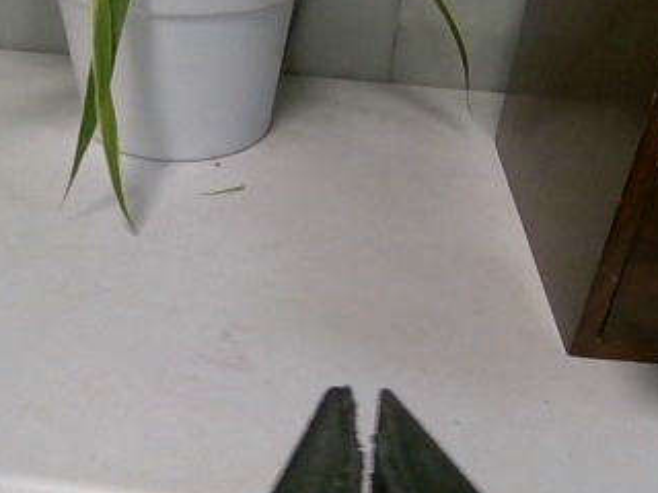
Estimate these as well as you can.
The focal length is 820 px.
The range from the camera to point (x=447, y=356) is 16.4 inches.
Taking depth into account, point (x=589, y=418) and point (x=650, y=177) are 4.5 inches apart.
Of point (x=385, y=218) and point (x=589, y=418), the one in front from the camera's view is point (x=589, y=418).
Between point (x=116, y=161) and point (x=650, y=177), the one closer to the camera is point (x=650, y=177).
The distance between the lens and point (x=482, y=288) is 18.5 inches.
